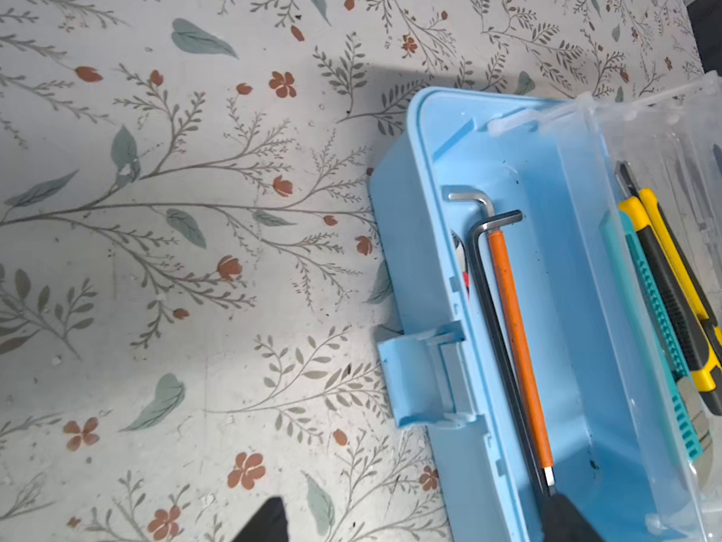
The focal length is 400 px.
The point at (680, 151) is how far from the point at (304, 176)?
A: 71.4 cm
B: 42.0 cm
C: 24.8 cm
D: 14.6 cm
C

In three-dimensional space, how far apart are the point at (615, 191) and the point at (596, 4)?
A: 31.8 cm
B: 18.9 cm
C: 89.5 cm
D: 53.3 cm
A

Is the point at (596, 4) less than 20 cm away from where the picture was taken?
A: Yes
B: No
B

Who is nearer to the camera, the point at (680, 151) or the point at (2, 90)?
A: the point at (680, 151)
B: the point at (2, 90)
B

